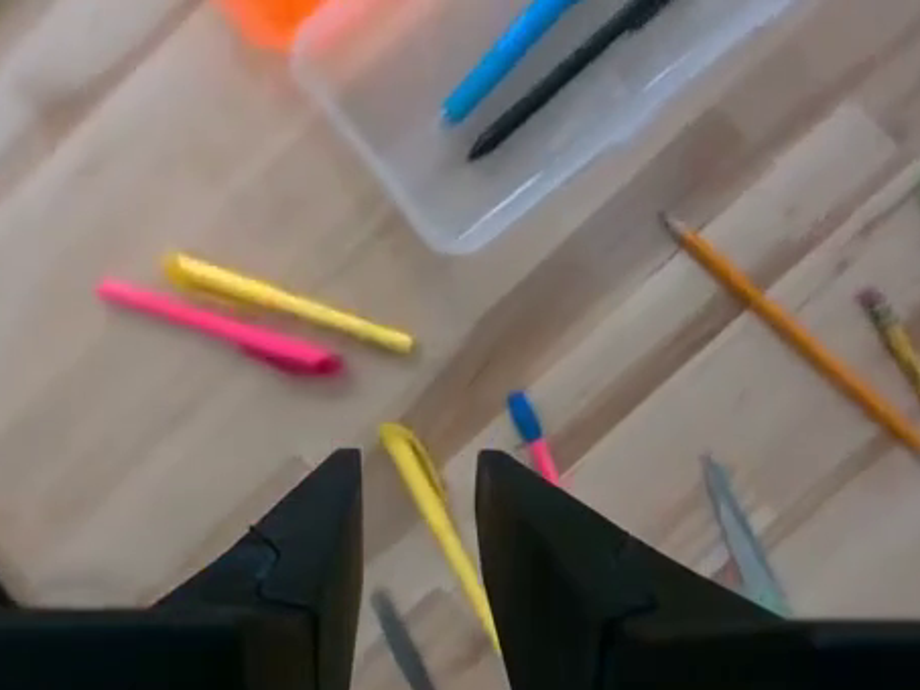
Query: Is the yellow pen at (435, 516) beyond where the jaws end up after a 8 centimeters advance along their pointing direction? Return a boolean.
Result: true
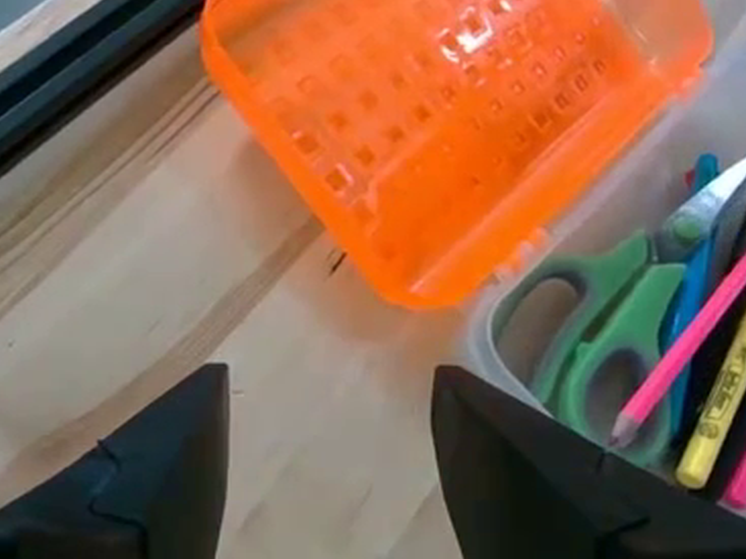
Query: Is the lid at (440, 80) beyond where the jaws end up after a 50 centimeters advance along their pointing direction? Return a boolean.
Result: false
